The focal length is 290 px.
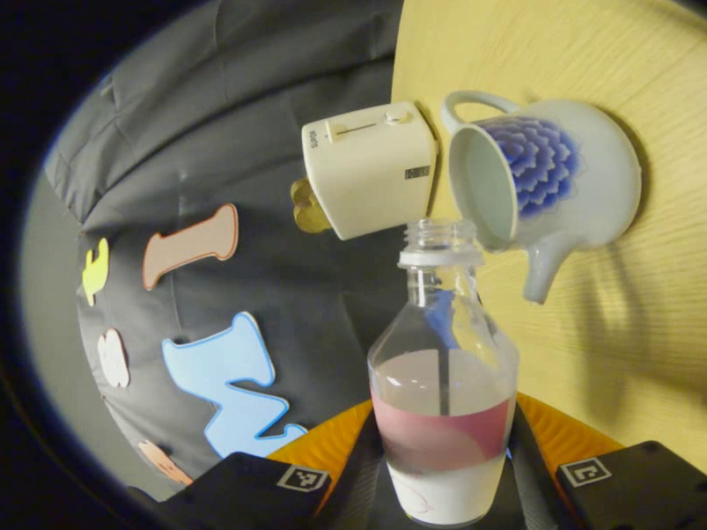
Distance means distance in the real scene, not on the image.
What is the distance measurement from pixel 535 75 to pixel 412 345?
0.597 ft

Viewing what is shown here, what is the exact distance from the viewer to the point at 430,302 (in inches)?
3.74

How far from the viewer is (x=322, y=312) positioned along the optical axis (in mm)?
526

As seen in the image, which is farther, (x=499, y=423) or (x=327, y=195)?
(x=327, y=195)

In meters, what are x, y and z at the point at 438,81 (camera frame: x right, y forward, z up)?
(0.071, 0.230, 0.224)

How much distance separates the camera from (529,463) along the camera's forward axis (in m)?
0.06

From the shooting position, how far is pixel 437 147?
0.30 metres

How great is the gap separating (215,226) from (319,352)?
15.48 inches

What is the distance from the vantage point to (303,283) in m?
0.55

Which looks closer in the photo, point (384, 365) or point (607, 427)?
point (384, 365)

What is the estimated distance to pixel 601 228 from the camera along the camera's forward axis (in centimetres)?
8.0

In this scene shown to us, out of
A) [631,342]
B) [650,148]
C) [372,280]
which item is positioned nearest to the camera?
[650,148]

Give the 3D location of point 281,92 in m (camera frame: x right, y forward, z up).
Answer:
(-0.167, 0.431, 0.363)

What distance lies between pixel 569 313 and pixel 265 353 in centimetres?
51.5

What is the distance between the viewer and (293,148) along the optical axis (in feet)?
1.56

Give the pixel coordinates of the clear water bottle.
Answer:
(442, 378)

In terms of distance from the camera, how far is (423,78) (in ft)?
0.87

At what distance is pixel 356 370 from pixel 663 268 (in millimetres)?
499
